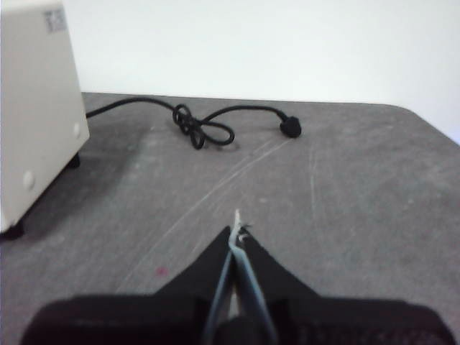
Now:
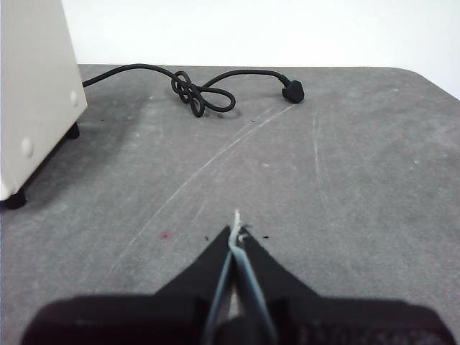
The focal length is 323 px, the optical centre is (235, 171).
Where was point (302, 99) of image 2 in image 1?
[300, 134]
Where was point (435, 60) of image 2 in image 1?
[428, 98]
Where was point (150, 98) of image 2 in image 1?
[151, 128]
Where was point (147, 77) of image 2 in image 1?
[149, 108]
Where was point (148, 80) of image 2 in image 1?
[150, 111]
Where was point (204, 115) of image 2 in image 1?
[203, 147]
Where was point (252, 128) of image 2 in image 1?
[250, 161]
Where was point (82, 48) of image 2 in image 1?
[87, 77]
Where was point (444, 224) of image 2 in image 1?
[438, 266]
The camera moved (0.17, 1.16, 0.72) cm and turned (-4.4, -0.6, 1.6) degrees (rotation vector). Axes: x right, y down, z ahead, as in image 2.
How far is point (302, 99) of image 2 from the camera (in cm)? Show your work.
Match in image 1: (300, 134)
Lens distortion: small
Without the rotation = (300, 134) rotated by (4.4, 0.6, -1.6) degrees = (303, 107)
Shift in y = 107 - 99 = 8 px, too small to triangulate
Depth: about 55.7 cm
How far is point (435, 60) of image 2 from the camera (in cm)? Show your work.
Match in image 1: (428, 98)
Lens distortion: small
Without the rotation = (428, 98) rotated by (4.4, 0.6, -1.6) degrees = (434, 65)
Shift in y = 65 - 60 = 5 px, too small to triangulate
Depth: about 70.0 cm
